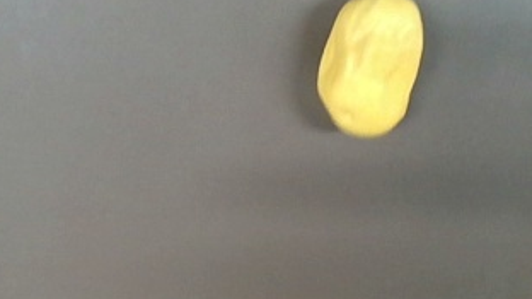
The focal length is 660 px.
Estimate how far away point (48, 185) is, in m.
0.483
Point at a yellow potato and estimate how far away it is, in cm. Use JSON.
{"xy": [370, 62], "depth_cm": 40.7}
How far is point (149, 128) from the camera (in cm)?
47.0
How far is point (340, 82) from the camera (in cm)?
42.0
